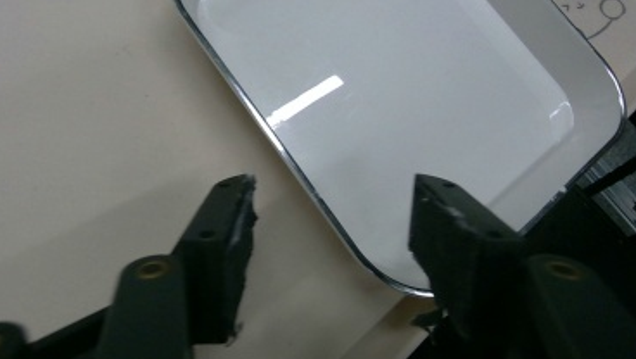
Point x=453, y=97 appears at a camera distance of 17.3 centimeters.
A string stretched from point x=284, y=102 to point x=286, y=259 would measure 6.0 centimeters.
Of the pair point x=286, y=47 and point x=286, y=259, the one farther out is point x=286, y=47.
